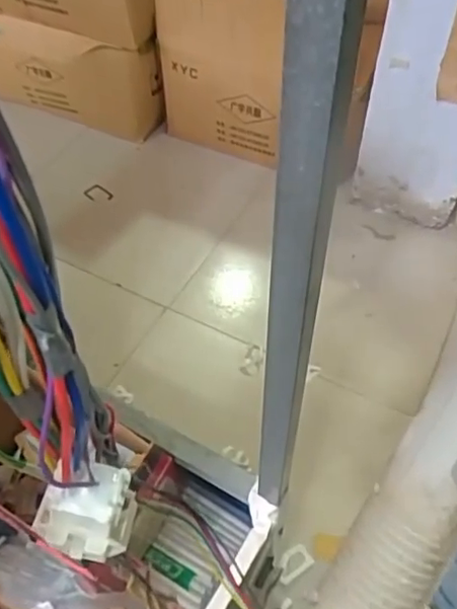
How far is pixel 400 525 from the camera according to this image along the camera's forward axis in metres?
0.249

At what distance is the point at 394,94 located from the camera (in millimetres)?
1268

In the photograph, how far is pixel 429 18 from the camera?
3.661 ft

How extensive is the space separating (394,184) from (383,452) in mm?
662

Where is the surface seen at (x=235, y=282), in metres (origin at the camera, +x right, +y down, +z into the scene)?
(0.018, -0.056, 1.452)

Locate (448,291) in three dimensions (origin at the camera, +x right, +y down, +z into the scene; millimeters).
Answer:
(521, -32, 1390)

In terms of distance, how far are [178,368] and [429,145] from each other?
30.23 inches

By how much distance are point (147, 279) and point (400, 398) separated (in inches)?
24.97

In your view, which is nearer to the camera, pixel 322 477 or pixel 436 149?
pixel 322 477

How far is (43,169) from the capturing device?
1583mm

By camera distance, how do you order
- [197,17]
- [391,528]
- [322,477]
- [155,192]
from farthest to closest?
1. [155,192]
2. [197,17]
3. [322,477]
4. [391,528]

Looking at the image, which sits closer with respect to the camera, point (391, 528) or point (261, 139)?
point (391, 528)

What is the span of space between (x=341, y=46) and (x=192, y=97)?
135.1 centimetres

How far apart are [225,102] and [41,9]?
549mm

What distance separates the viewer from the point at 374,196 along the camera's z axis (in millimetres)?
1507

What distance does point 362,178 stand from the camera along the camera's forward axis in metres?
1.509

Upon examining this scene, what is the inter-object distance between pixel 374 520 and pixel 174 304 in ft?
3.744

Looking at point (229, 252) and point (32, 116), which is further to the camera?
point (32, 116)

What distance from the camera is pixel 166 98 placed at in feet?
5.235

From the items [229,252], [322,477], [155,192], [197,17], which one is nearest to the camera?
[322,477]

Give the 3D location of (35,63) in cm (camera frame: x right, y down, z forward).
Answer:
(-54.4, -68.1, 162.8)

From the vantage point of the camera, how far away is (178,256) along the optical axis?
1457 millimetres

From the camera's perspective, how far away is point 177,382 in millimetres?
1252
